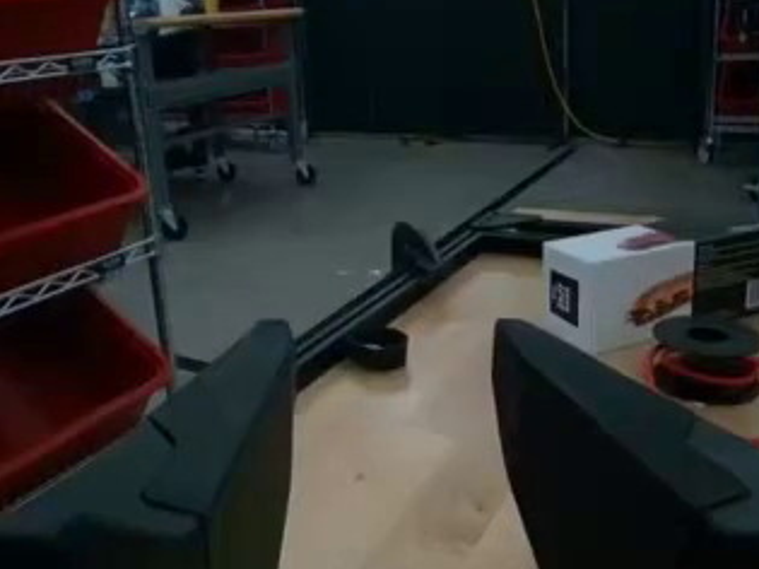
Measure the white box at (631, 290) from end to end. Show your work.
Actual size: about 10.6 cm
Edges: (548, 290), (692, 290)
Size in the image = 692 - 548 = 144 px
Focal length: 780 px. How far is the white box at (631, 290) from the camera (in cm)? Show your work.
Distance from the camera = focal length * actual size / size in the image = 780 * 10.6 / 144 = 57.4 cm
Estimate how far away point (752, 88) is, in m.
3.677
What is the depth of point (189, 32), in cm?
369.5
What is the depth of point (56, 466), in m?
1.204
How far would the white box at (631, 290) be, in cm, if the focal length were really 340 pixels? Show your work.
Distance from the camera = focal length * actual size / size in the image = 340 * 10.6 / 144 = 25.0 cm
